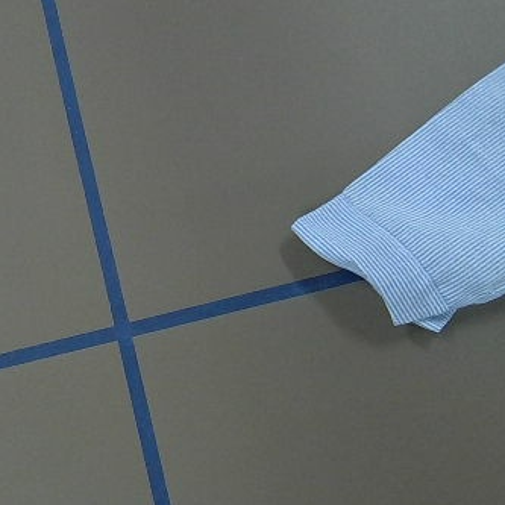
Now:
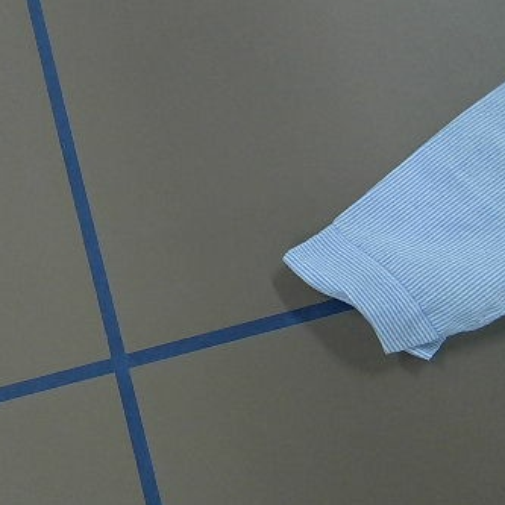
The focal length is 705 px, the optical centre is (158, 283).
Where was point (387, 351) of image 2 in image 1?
[396, 322]
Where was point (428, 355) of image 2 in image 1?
[437, 327]
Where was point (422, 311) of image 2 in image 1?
[433, 282]
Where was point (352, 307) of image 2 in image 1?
[361, 277]
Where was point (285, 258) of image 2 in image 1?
[294, 227]
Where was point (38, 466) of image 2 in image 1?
[39, 434]
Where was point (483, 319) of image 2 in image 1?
[494, 291]
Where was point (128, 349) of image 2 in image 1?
[131, 317]
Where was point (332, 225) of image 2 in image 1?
[342, 194]
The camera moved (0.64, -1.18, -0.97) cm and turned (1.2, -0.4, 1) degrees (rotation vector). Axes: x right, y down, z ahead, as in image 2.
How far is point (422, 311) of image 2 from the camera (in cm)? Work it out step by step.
Match in image 1: (433, 282)
Lens distortion: small
With the camera's turn undone = (433, 282) rotated by (-1.2, 0.4, -1) degrees = (439, 292)
Shift in y = 292 - 311 = -19 px
Pixels from centre = 292 - 283 = 9 px
Depth = (focal length × move down - pixels from centre × move ahead) / shift = (705 × (-1.18) - 9 × (-0.97)) / (-19) = (-831.9 - (-8.73)) / (-19) = -823.17 / (-19) = 43.3 cm
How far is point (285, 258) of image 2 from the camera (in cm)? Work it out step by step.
Match in image 1: (294, 227)
Lens distortion: small
With the camera's turn undone = (294, 227) rotated by (-1.2, 0.4, -1) degrees = (298, 239)
Shift in y = 239 - 258 = -19 px
Pixels from centre = 239 - 283 = -44 px
Depth = (focal length × move down - pixels from centre × move ahead) / shift = (705 × (-1.18) - (-44) × (-0.97)) / (-19) = (-831.9 - 42.68) / (-19) = -874.58 / (-19) = 46.0 cm
